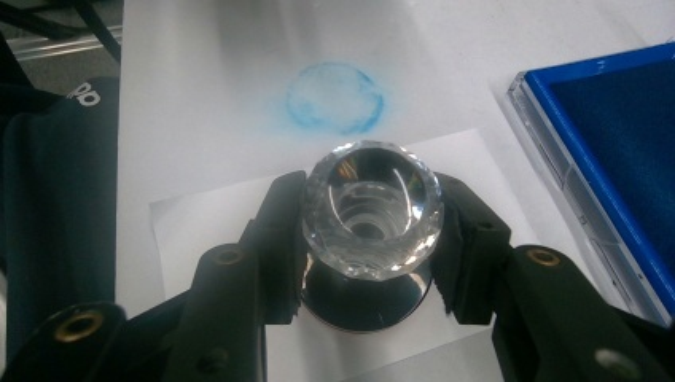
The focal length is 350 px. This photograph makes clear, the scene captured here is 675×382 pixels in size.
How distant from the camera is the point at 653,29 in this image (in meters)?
0.193

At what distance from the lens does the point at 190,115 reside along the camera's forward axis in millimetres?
169

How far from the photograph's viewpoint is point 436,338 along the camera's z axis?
0.127 m

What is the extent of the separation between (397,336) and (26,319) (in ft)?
0.531

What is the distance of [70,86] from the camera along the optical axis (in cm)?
104.7

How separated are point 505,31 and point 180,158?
0.185 metres

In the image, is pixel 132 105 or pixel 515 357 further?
pixel 132 105

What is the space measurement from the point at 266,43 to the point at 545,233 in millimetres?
165

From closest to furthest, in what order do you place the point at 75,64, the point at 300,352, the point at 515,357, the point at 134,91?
the point at 515,357
the point at 300,352
the point at 134,91
the point at 75,64

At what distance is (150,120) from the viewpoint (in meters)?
0.168

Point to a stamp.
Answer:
(371, 210)

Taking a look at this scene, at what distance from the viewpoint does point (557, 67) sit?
0.531ft

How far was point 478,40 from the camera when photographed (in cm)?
18.9

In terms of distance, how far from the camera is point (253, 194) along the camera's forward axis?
0.495ft

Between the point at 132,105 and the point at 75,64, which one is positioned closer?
the point at 132,105

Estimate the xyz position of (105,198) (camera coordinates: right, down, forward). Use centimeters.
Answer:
(-12.5, 0.4, 18.6)

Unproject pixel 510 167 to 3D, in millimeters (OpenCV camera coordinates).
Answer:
(79, -10, 157)

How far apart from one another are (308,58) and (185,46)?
0.223ft
